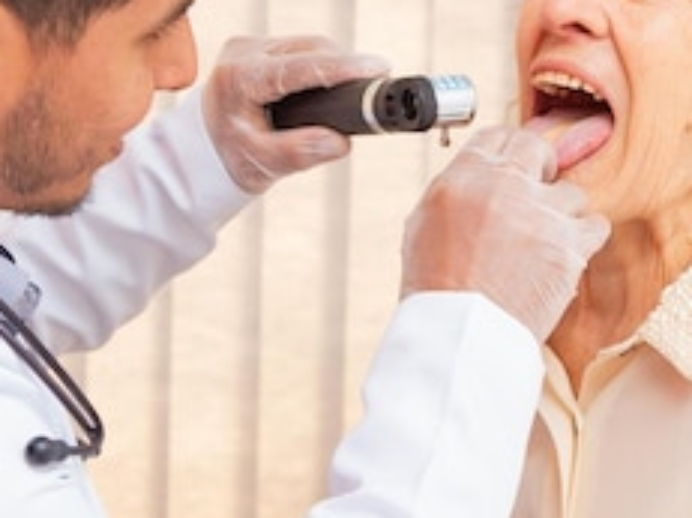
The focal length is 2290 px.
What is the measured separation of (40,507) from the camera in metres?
1.15

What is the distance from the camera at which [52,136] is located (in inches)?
50.7

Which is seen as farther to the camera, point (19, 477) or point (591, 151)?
point (591, 151)

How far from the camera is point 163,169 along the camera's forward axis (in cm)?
178

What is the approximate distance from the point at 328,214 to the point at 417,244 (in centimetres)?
123

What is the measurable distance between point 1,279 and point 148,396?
1.17 metres

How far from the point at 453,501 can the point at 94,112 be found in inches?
11.7

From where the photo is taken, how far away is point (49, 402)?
1.27 metres

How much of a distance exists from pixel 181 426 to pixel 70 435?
4.15 feet

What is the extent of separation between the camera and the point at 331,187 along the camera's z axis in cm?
265

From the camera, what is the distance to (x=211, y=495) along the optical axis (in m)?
2.62

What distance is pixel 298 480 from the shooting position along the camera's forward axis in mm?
2662

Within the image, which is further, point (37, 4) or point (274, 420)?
point (274, 420)

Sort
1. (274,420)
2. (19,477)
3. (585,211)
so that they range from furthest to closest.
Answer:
(274,420), (585,211), (19,477)

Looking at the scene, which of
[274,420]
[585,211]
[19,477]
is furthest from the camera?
[274,420]

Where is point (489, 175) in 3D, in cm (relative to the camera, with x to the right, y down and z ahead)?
(9, -5, 144)

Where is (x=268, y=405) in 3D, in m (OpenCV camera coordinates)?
(-0.09, 0.17, 2.64)

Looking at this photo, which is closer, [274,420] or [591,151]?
[591,151]

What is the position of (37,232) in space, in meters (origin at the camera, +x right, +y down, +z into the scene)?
(-0.24, -0.02, 1.80)

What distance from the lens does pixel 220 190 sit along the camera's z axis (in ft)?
5.79

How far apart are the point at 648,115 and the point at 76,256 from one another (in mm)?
454

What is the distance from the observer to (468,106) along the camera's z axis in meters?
1.43

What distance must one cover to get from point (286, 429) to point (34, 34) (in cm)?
145
